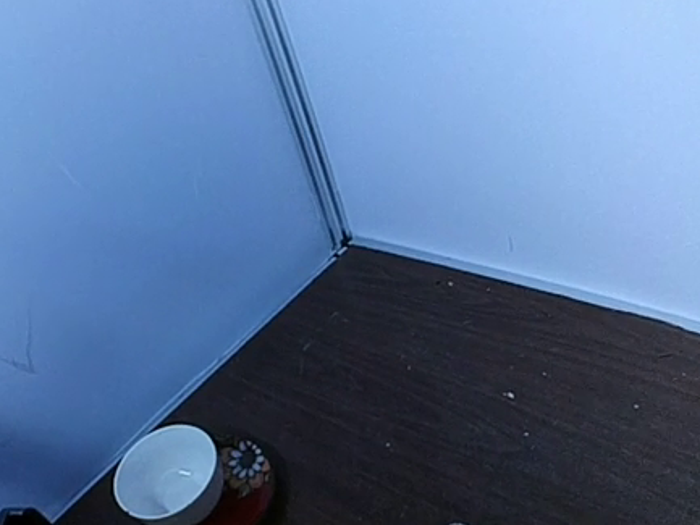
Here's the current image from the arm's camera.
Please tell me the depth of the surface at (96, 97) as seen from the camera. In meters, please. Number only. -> 0.58
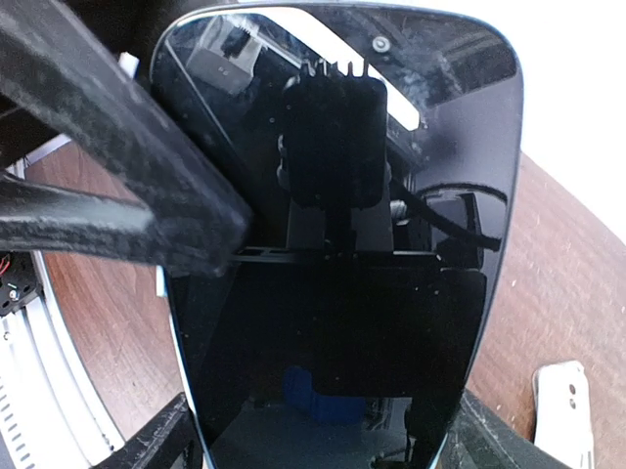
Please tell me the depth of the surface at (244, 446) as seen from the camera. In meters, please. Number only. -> 0.08
